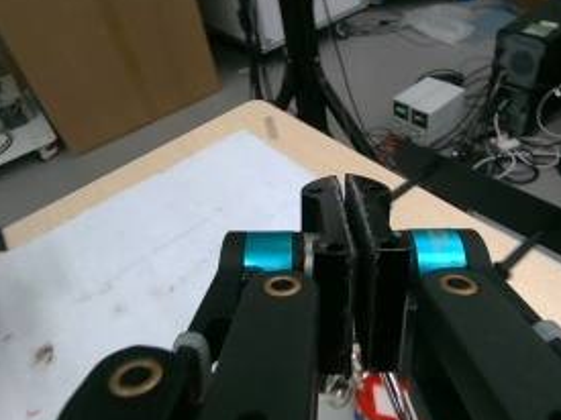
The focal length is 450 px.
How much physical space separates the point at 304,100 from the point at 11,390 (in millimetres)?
1294

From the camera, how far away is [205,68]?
2.030 meters

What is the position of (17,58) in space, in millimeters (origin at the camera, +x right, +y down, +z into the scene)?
(-938, -544, 1591)

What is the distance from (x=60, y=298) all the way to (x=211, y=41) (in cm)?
237.9

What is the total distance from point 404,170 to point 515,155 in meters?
1.393

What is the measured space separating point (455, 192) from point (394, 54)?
2140mm

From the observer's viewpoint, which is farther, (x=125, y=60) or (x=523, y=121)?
(x=125, y=60)

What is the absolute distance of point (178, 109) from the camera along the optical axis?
205.7cm

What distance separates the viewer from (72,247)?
525mm

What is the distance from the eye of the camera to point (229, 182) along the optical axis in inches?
22.24

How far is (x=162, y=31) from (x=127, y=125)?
42.9 centimetres

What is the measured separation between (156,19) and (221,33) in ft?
2.025

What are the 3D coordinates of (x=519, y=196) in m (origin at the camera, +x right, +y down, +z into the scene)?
(0.114, -0.006, 0.206)

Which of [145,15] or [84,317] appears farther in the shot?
[145,15]

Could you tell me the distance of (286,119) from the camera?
27.10 inches

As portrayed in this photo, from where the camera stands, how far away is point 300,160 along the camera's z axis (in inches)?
23.75

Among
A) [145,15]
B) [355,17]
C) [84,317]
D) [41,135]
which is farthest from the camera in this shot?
[355,17]

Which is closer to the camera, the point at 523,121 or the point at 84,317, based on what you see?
the point at 84,317

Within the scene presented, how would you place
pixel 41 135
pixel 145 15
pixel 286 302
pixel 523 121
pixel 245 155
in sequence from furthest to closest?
pixel 41 135 → pixel 145 15 → pixel 523 121 → pixel 245 155 → pixel 286 302

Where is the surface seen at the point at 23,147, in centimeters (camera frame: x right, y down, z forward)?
(-105.4, -25.7, 184.4)

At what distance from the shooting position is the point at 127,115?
1932mm

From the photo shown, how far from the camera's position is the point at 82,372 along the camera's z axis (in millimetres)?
402

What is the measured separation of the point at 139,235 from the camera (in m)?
0.521
